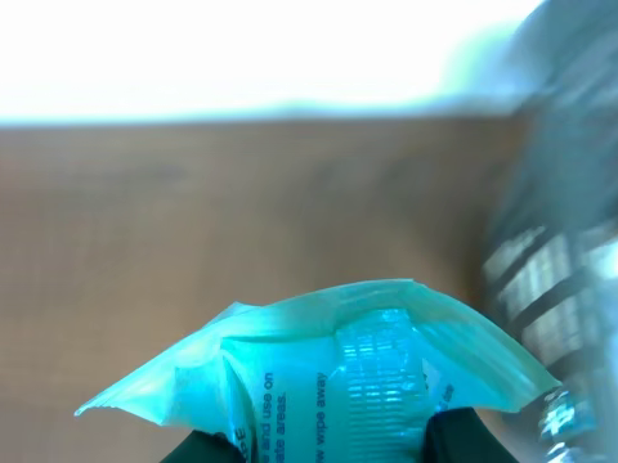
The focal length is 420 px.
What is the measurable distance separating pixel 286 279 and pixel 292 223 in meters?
0.071

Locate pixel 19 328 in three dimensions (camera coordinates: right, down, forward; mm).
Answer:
(-321, 108, 467)

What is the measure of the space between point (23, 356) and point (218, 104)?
0.364m

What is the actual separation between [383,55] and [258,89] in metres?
0.155

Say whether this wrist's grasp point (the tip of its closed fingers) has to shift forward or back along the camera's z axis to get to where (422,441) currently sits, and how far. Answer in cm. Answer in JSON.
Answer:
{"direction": "back", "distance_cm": 3.6}

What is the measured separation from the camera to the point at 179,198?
52.5 centimetres

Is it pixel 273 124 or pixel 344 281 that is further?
pixel 273 124

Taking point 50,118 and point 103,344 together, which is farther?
point 50,118

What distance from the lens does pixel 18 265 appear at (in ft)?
1.649

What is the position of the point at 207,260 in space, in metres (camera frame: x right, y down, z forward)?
(-0.116, 0.033, 0.485)

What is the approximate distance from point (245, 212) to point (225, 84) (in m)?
0.157

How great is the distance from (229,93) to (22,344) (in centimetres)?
36.9

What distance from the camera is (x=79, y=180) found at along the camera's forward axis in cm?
55.0

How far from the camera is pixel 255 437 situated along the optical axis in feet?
0.214

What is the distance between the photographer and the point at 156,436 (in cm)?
40.6

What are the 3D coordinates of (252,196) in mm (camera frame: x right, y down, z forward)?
(-69, -44, 518)

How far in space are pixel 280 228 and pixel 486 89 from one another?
29.4 centimetres

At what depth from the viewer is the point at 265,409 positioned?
66mm

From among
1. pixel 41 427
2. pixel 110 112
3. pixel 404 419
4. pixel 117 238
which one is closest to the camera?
pixel 404 419

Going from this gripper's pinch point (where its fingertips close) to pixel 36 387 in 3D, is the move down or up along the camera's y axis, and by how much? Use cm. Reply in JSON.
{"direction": "down", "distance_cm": 12.9}

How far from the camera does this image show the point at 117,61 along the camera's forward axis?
18.93 inches

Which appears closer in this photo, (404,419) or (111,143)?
(404,419)

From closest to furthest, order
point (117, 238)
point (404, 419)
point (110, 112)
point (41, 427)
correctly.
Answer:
1. point (404, 419)
2. point (41, 427)
3. point (117, 238)
4. point (110, 112)

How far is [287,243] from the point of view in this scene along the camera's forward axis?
486 mm

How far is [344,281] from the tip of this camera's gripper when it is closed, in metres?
0.367

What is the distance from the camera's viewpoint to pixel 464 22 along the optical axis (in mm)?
411

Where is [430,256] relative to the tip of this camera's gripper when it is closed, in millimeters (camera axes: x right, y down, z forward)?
(135, -6, 368)
